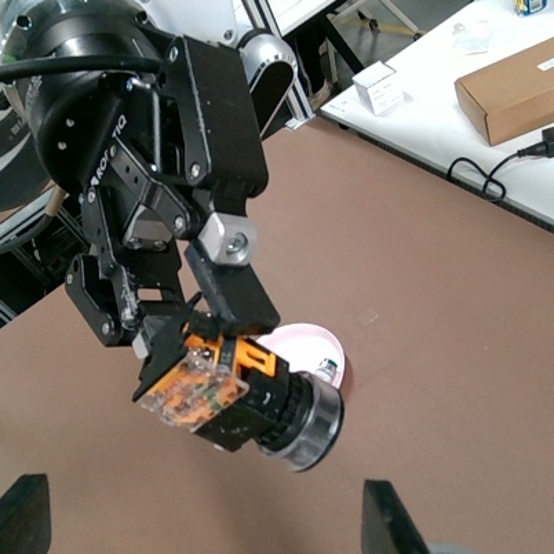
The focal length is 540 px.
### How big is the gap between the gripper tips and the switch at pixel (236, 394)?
It's 7.4 centimeters.

